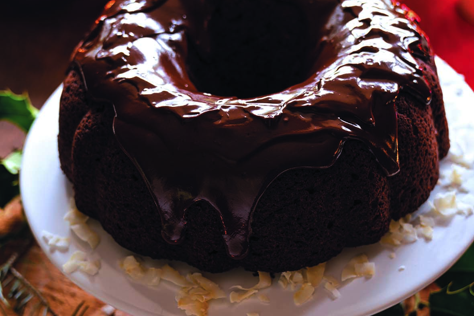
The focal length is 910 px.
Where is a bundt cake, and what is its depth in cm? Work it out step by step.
Location: (251, 114)
Opposite edges: (61, 128), (442, 99)
Apparent span = √((442 − 61)² + (128 − 99)²) = 382 px
Physical span ≈ 23.4 cm
Depth = focal length × physical span / apparent span = 910 × 23.4 / 382 = 55.7 cm
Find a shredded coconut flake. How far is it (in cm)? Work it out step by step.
Location: (140, 271)
Opposite edges: (120, 261), (159, 281)
Apparent span = √((159 − 120)² + (281 − 261)²) = 44 px
Physical span ≈ 2.7 cm
Depth = focal length × physical span / apparent span = 910 × 2.7 / 44 = 55.8 cm
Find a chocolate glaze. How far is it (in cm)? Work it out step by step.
Location: (260, 125)
Opposite edges: (92, 96), (428, 51)
Apparent span = √((428 − 92)² + (96 − 51)²) = 339 px
Physical span ≈ 20.5 cm
Depth = focal length × physical span / apparent span = 910 × 20.5 / 339 = 55.0 cm
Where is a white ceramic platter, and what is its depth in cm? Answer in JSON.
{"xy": [280, 308], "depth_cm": 52.8}
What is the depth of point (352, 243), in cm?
56.1
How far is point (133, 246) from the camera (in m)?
0.558
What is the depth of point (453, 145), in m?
0.622
